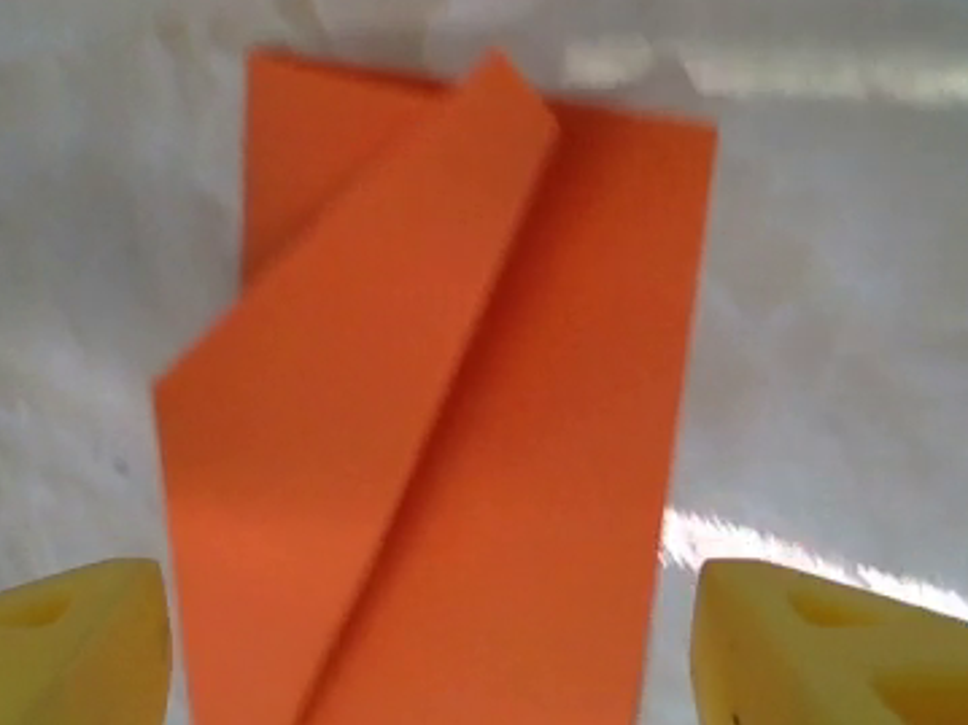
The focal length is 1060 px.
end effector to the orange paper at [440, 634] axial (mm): 63
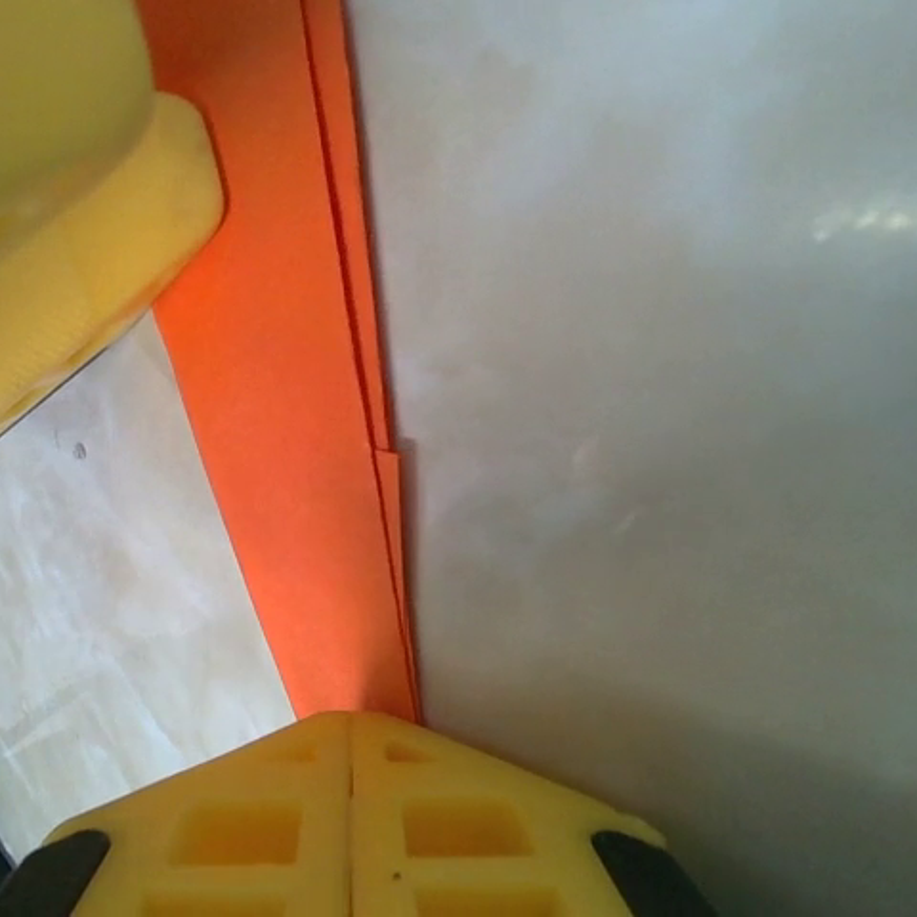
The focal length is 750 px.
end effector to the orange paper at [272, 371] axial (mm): 16
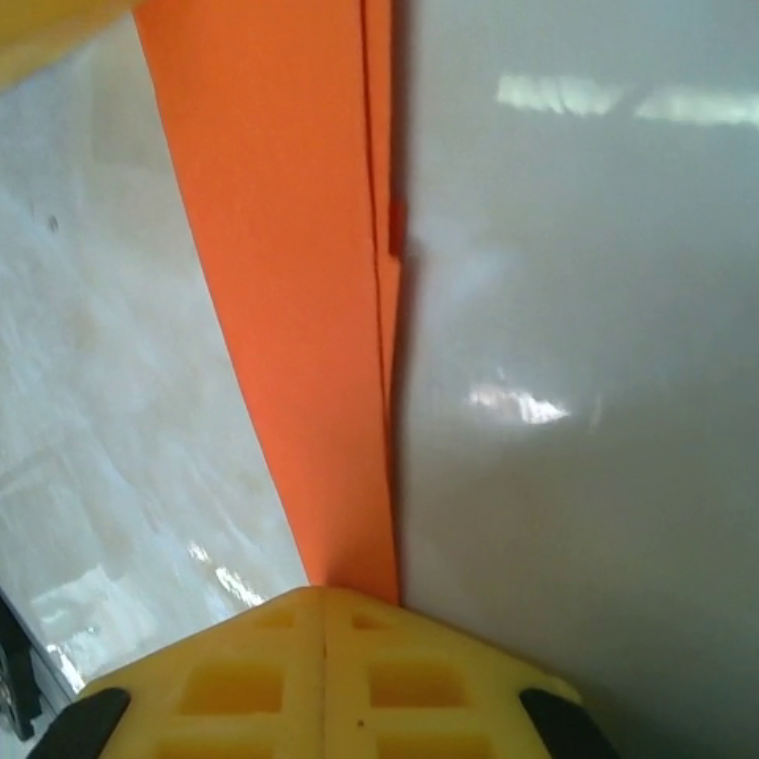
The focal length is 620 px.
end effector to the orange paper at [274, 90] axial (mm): 10
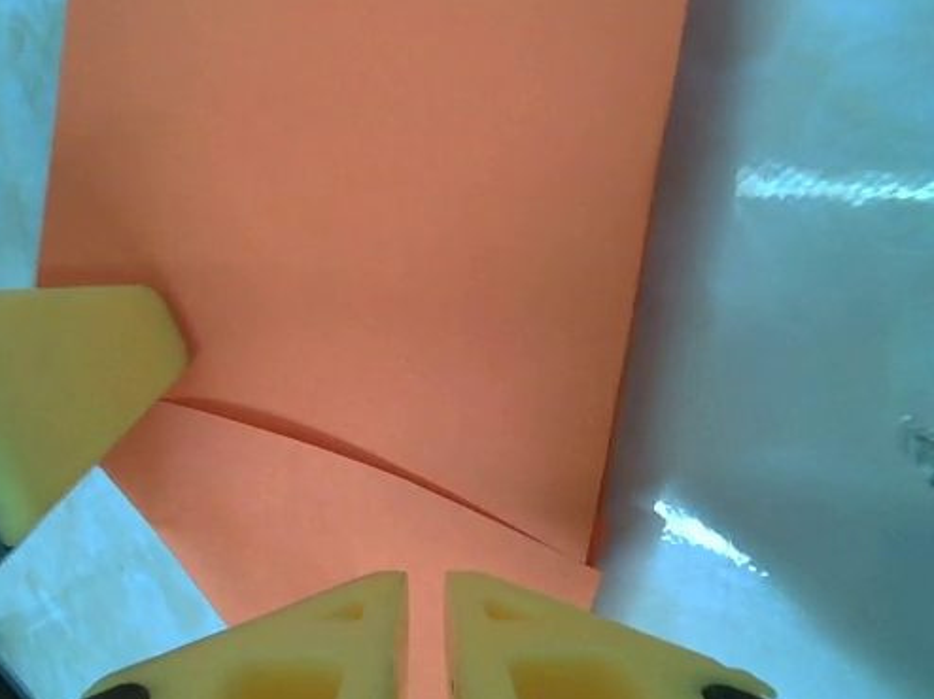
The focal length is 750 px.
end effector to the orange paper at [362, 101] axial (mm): 62
